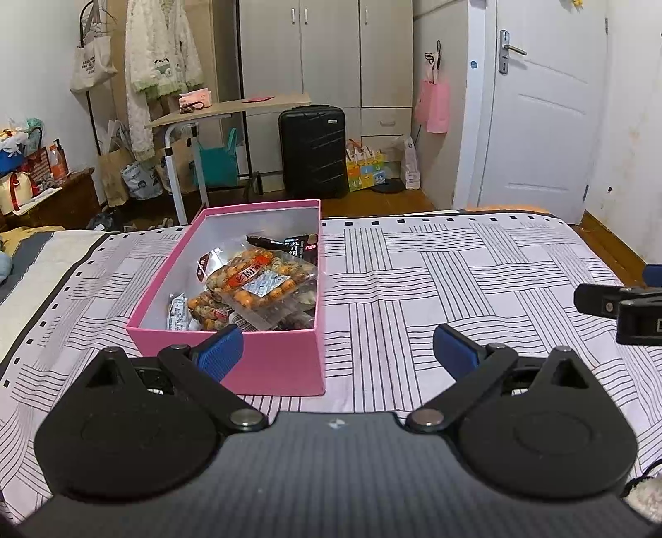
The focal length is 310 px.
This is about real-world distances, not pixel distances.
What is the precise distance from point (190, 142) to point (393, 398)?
1331 millimetres

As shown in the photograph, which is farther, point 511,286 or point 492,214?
point 492,214

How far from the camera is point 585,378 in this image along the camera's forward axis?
6.1cm

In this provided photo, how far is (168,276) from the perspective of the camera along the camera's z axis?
14.32 inches

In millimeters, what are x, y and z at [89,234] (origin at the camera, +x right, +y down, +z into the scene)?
(-695, -58, 668)

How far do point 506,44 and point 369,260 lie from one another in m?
1.31

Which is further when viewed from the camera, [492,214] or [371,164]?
[371,164]

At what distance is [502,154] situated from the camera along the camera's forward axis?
1.32 m

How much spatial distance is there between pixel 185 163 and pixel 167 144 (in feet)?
1.85

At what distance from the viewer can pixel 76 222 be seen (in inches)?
36.75

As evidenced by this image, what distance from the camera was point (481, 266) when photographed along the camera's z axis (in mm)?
493

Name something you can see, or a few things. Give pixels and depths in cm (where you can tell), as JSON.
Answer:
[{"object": "rolling side table", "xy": [231, 110], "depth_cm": 88.5}, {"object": "black suitcase", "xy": [311, 151], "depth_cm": 160.7}, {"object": "pink open box", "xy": [273, 363], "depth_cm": 27.8}, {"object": "dark packet", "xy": [289, 243]}]

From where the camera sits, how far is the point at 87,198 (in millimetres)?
1011

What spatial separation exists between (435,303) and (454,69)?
1320 mm

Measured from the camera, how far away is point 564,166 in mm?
1329

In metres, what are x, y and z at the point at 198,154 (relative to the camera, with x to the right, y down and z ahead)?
(-0.618, -0.460, 1.256)

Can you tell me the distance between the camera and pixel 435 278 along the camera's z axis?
1.547ft

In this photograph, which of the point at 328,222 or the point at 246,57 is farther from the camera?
the point at 246,57
